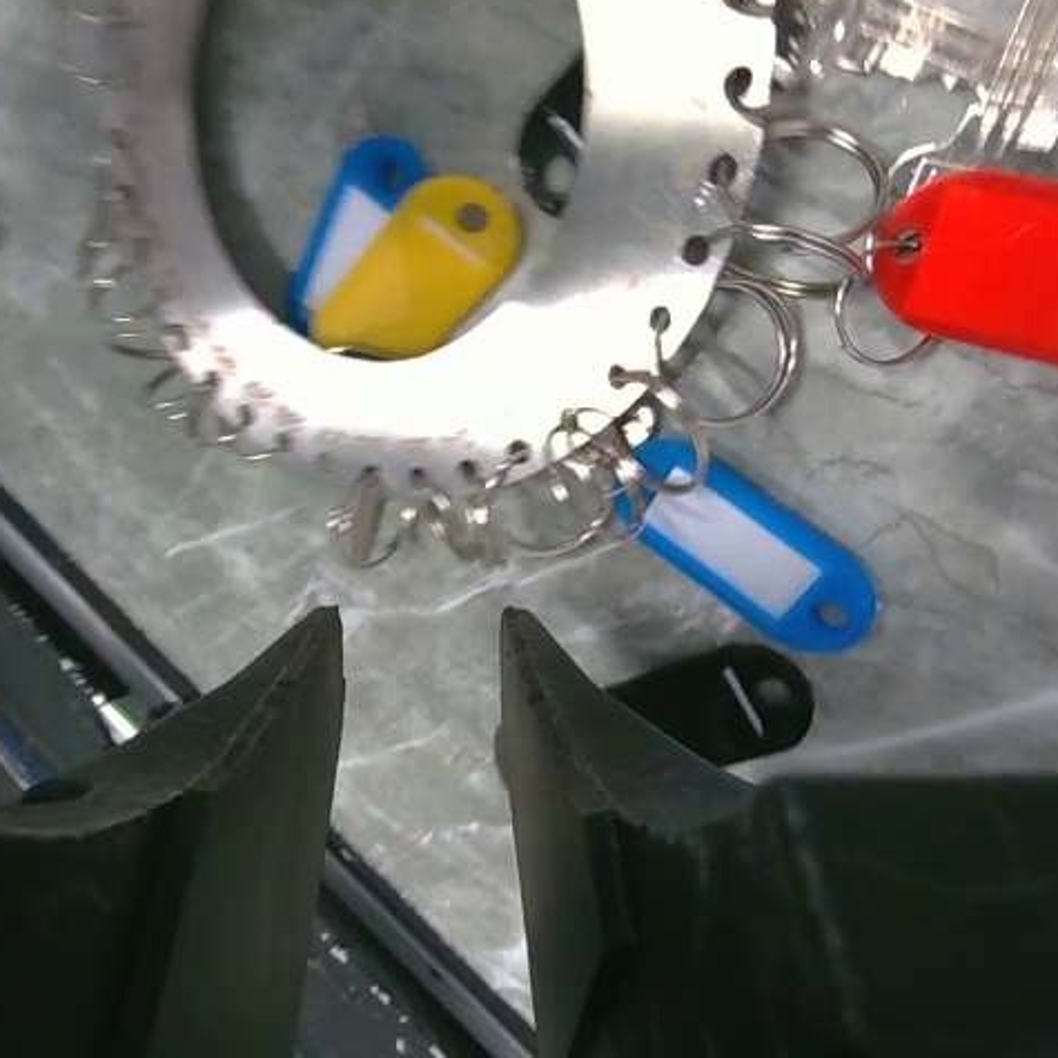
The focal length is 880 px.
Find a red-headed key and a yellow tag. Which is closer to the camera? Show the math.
Red-headed key: at (1027, 266), depth ≈ 11.4 cm
Yellow tag: at (448, 243), depth ≈ 15.4 cm
Depths: 11.4 < 15.4
Answer: red-headed key
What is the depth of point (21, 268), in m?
0.232
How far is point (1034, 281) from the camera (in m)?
0.114
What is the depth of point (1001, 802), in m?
0.033
